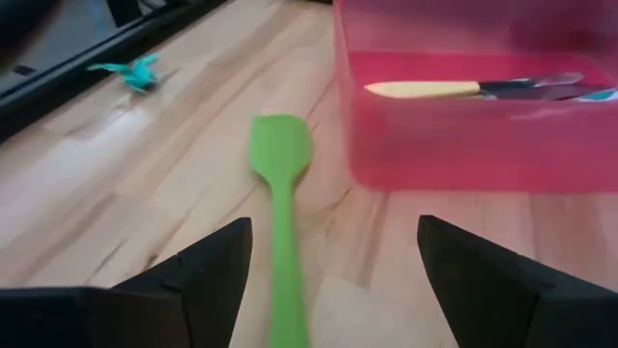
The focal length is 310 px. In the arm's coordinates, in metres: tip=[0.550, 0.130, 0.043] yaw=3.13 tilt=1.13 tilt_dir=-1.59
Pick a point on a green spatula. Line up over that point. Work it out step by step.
Green spatula: pixel (280, 155)
Spot straight below the gripper: (332, 293)
Offset right in the image: about -0.029 m
Offset up in the image: about 0.086 m
Image right, in the arm's axes = (cos(yaw), sin(yaw)) = (cos(3.13), sin(3.13)) = (-1.000, 0.012)
Image up, in the arm's axes = (-sin(yaw), cos(yaw)) = (-0.012, -1.000)
Move = offset right * image right + offset up * image up = -0.029 * (-1.000, 0.012) + 0.086 * (-0.012, -1.000) = (0.028, -0.086) m
New position = tip + move = (0.550, 0.130) + (0.028, -0.086) = (0.578, 0.044) m
Length of the move = sqrt(0.028^2 + (-0.086)^2) = 0.090 m
Lined up before moving (within 0.02 m)? 0.090 >= 0.02, so no
